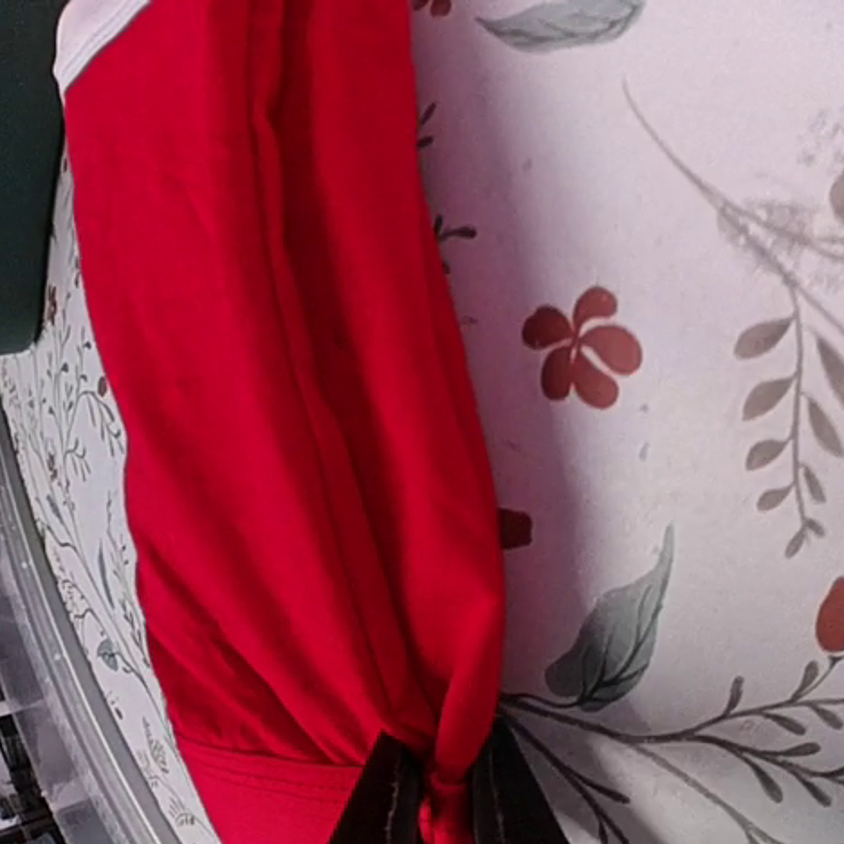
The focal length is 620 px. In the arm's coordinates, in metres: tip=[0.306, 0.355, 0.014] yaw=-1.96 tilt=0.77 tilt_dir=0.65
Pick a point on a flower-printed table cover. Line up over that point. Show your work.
Flower-printed table cover: pixel (720, 217)
Where the gripper would land: (470, 726)
Gap right in the image ≈ 0.040 m
Gap up in the image ≈ 0.079 m
Image right, in the arm's axes = (cos(yaw), sin(yaw)) = (cos(-1.96), sin(-1.96)) = (-0.379, -0.925)
Image up, in the arm's axes = (-sin(yaw), cos(yaw)) = (0.925, -0.379)
Move = gap right × image right + gap up × image up = 0.040 × (-0.379, -0.925) + 0.079 × (0.925, -0.379) = (0.058, -0.067) m
Goal = tip + move = (0.306, 0.355) + (0.058, -0.067) = (0.364, 0.288) m
Length of the move = √(0.058² + (-0.067)²) = 0.089 m
Lined up already (within 0.02 m)? 0.089 ≥ 0.02, so no
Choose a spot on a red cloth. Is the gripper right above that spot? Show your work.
Red cloth: pixel (312, 500)
Where the gripper would land: (470, 726)
Gap right in the image ≈ -0.007 m
Gap up in the image ≈ 0.045 m
Image right, in the arm's axes = (cos(yaw), sin(yaw)) = (cos(-1.96), sin(-1.96)) = (-0.379, -0.925)
Image up, in the arm's axes = (-sin(yaw), cos(yaw)) = (0.925, -0.379)
Move = gap right × image right + gap up × image up = -0.007 × (-0.379, -0.925) + 0.045 × (0.925, -0.379) = (0.044, -0.011) m
Goal = tip + move = (0.306, 0.355) + (0.044, -0.011) = (0.350, 0.344) m
Length of the move = √(0.044² + (-0.011)²) = 0.045 m
Lined up (within 0.02 m)? 0.045 ≥ 0.02, so no
